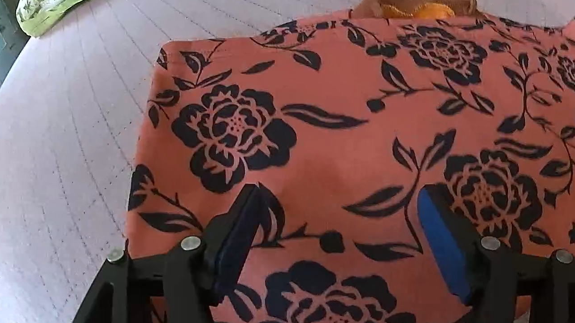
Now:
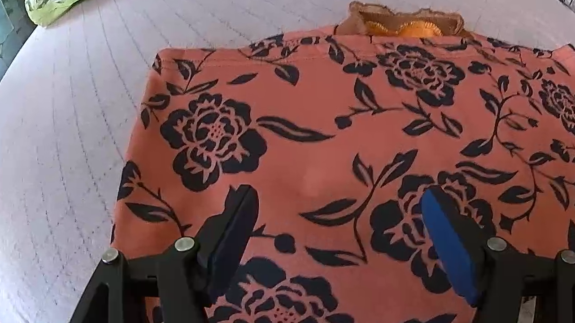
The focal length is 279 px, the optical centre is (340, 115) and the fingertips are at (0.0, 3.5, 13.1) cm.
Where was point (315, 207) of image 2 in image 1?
[359, 199]
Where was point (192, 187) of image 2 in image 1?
[214, 188]
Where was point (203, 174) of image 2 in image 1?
[226, 173]
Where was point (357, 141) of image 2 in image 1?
[393, 124]
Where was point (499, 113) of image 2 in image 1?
[525, 89]
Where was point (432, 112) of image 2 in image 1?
[463, 91]
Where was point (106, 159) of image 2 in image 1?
[112, 166]
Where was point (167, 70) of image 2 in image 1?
[173, 64]
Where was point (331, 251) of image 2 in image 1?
[383, 245]
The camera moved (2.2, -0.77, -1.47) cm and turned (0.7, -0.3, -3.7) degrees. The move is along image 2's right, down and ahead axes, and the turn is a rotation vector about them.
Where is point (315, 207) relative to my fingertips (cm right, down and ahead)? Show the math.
Same point in image 1: (359, 199)
Lens distortion: small
With the camera's turn undone = (359, 199) rotated by (-0.7, 0.3, 3.7) degrees = (355, 204)
Disparity in x = 355 - 315 = 40 px
Pixels from centre = 355 - 340 = 15 px
Depth = (focal length × move right - pixels from centre × move ahead) / disparity = (279 × 2.2 - 15 × (-1.47)) / 40 = (613.8 - (-22.05)) / 40 = 635.85 / 40 = 15.9 cm
Right of the camera ≈ -1.5 cm
Down from the camera ≈ 5.5 cm
Offset = (right, down, depth) - fingertips = (-1.5, 5.5, 15.9) - (0.0, 3.5, 13.1) = (-1.5, 2.0, 2.8) cm
If I closed now, would that point be between the fingertips? no
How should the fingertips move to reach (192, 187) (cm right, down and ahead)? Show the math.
Same point in image 1: (214, 188)
Lens distortion: too large to triangulate
Estimated depth ≈ 15.4 cm
Right of the camera ≈ -9.4 cm
Down from the camera ≈ 4.6 cm
Offset = (right, down, depth) - fingertips = (-9.4, 4.6, 15.4) - (0.0, 3.5, 13.1) = (-9.4, 1.1, 2.3) cm
If I closed now, would that point be between the fingertips? no
